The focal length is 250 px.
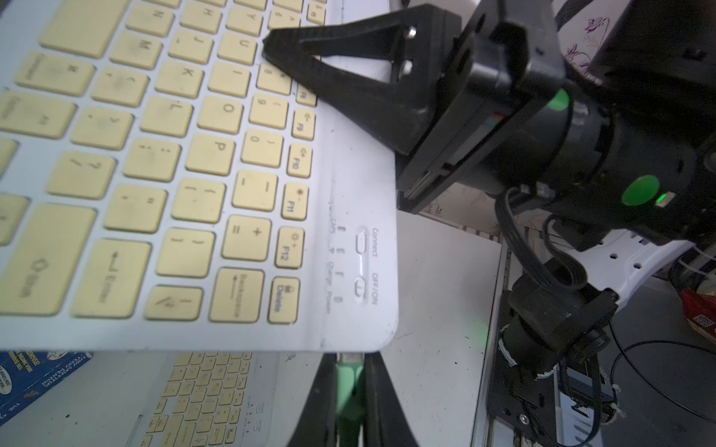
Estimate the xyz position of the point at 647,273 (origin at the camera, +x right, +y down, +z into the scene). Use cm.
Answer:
(28.5, 4.8, 24.2)

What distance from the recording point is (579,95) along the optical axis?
4.01 inches

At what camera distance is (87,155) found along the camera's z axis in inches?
3.24

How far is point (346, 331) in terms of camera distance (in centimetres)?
8.3

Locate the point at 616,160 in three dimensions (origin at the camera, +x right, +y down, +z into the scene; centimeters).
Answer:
(11.2, -2.4, 10.6)

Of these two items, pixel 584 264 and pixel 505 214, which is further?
pixel 584 264

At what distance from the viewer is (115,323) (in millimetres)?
69

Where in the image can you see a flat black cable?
(524,256)

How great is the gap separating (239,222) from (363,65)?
0.087 m

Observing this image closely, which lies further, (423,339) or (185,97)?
(423,339)

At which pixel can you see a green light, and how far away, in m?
[641, 191], 0.113 m

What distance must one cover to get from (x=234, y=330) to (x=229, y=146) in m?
0.062

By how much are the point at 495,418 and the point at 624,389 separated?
18.4 cm

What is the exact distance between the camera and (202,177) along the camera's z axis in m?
0.090

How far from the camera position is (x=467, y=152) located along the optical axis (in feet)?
0.337

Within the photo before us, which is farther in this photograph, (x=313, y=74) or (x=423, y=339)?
(x=423, y=339)

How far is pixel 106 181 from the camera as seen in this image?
0.081 m

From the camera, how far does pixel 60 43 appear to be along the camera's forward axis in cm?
9.0

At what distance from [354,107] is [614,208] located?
0.435 feet
